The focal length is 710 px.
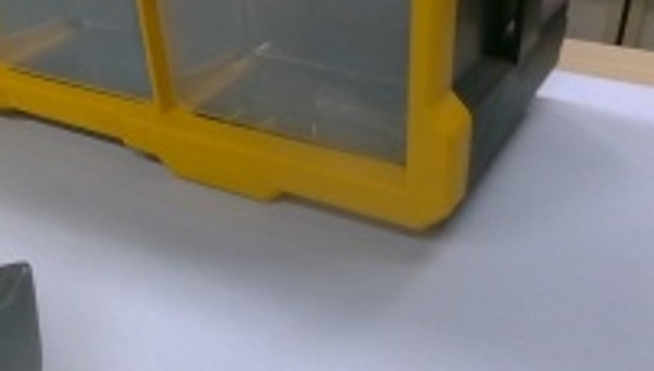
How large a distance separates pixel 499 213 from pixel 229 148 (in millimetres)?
111

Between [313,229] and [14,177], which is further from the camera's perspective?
[14,177]

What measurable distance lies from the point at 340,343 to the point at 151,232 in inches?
3.83

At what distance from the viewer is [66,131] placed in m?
0.354

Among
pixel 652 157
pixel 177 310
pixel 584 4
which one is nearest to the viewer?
pixel 177 310

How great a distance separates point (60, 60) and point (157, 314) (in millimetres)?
156

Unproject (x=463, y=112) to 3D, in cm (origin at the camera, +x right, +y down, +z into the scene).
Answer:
(4.5, -2.4, 23.8)

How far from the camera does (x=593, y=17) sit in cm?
143.5

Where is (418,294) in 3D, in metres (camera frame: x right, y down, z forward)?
(0.031, 0.038, 0.243)

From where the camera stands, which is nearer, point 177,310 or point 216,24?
point 177,310

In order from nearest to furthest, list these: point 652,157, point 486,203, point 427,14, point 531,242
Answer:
point 427,14
point 531,242
point 486,203
point 652,157

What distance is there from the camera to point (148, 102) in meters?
0.318

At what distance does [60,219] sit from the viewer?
0.945 feet

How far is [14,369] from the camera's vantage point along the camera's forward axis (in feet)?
0.269

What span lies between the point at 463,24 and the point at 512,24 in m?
0.048

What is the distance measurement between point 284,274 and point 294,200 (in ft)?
0.159

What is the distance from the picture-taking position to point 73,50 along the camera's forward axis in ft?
1.073

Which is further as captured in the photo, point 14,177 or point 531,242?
point 14,177

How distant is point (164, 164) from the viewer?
32.3cm

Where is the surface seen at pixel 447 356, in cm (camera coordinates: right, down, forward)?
(3.7, 5.3, 21.8)

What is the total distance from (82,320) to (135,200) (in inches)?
2.93

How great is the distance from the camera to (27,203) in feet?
0.983

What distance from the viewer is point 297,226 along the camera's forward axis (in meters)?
0.279
